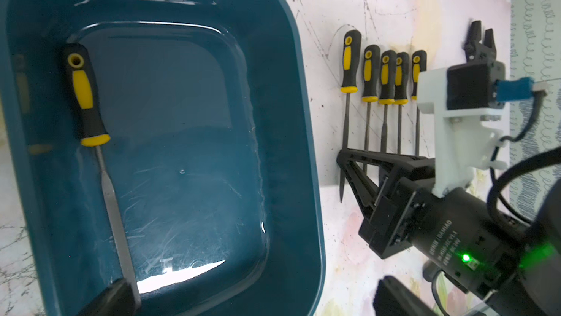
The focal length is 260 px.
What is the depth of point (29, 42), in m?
0.128
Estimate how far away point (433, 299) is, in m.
0.389
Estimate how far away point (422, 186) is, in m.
0.187
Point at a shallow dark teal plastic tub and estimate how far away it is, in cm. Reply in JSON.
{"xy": [182, 22], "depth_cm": 19.9}
